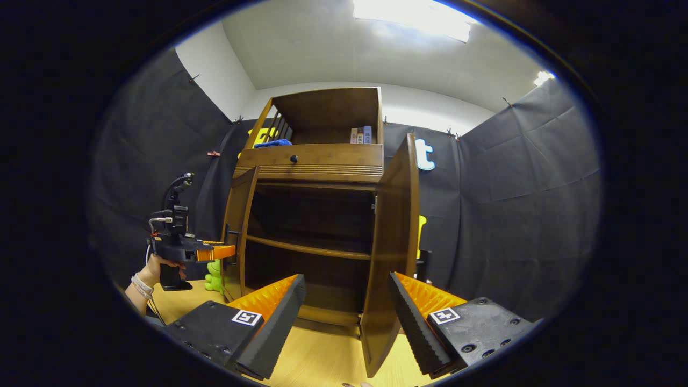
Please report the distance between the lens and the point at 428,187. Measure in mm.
1053 millimetres
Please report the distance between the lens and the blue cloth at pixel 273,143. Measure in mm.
648 millimetres
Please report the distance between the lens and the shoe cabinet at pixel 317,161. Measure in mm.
546 millimetres
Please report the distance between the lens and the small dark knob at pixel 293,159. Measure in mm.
541 millimetres
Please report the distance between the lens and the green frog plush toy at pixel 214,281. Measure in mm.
536 millimetres
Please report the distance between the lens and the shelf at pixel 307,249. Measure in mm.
486 millimetres
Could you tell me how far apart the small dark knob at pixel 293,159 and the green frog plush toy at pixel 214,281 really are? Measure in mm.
737 millimetres
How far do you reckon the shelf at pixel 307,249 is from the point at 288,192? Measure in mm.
293 millimetres
